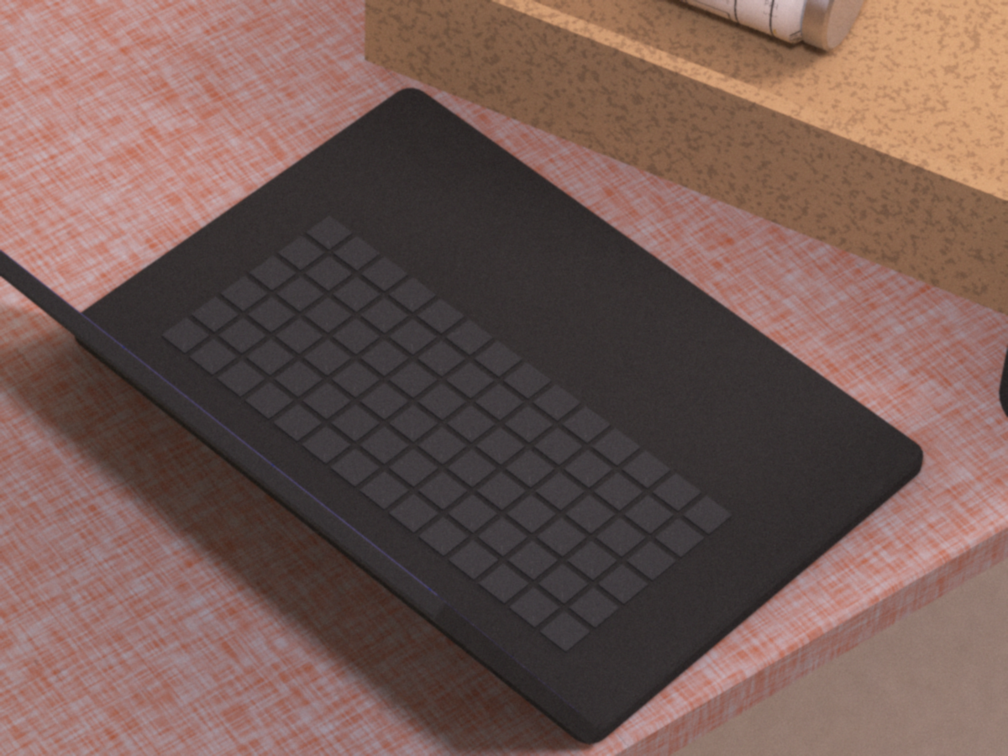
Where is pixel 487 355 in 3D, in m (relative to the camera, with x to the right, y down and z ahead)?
(-0.008, -0.011, 1.846)

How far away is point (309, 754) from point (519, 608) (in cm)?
11.8

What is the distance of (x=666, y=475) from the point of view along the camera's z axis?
5.914 feet

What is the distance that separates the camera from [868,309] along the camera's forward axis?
1891 mm

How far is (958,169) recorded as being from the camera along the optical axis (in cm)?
185.0

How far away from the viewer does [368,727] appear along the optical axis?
171.9cm

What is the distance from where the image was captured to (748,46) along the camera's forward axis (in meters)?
2.004

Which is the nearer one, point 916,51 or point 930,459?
point 930,459

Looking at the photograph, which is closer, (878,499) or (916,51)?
(878,499)

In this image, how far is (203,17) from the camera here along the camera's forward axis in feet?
6.592

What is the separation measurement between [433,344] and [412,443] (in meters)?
0.062

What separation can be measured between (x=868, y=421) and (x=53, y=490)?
380 millimetres

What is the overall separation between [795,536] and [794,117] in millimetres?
216

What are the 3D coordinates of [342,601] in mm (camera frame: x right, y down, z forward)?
(-73, 101, 1764)

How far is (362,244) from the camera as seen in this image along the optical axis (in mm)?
1891

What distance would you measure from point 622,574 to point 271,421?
184mm

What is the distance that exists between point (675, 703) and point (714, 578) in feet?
0.214

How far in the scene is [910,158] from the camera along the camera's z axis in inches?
72.99

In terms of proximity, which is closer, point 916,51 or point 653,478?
point 653,478

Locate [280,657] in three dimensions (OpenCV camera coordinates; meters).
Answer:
(-0.099, 0.124, 1.742)

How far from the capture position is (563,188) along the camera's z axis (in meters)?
1.937
